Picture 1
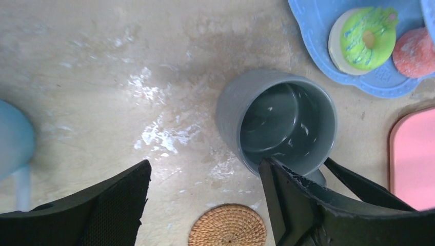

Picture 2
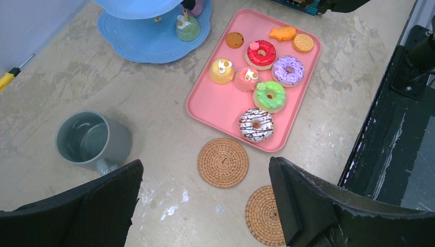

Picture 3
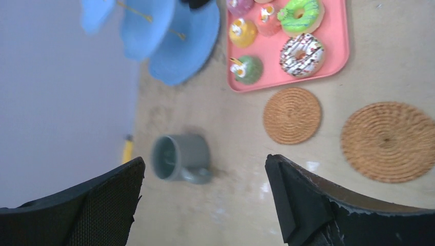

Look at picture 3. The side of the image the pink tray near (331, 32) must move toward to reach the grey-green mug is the left.
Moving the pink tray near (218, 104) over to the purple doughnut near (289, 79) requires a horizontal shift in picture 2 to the right.
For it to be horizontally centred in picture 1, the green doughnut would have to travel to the left.
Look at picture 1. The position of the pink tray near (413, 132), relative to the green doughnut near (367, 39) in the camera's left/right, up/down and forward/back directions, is 12 cm to the right, 10 cm down and 8 cm forward.
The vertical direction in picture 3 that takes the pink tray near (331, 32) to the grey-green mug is down.
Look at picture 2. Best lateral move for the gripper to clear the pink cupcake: left.
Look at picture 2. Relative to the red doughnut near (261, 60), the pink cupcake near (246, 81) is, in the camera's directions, 3 cm to the left, 5 cm down and 1 cm back.
